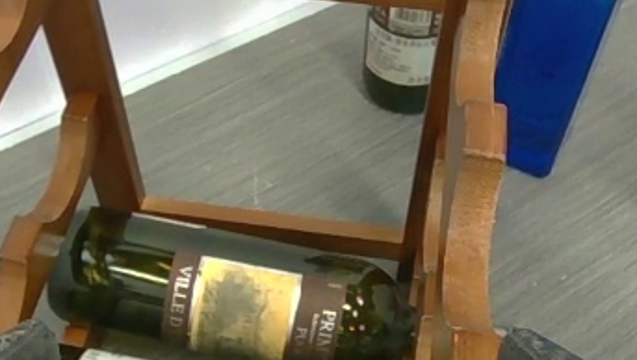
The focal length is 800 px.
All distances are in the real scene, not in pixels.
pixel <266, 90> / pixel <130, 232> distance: 0.239 m
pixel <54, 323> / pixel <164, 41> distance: 0.273 m
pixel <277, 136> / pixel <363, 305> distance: 0.210 m
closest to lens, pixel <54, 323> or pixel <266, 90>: pixel <54, 323>
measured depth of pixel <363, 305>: 0.466 m
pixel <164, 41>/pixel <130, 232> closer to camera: pixel <130, 232>
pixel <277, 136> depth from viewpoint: 0.638 m
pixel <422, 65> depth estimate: 0.611 m
